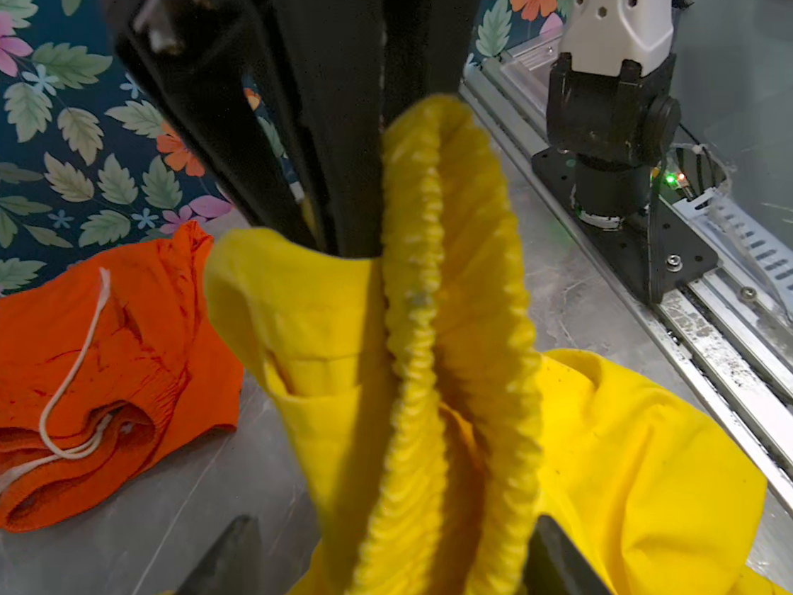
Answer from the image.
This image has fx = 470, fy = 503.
The horizontal offset in the image from the tool tip to the orange cloth at (161, 371) is 0.212 m left.
The camera is separated from the orange cloth at (161, 371) by 0.439 m.
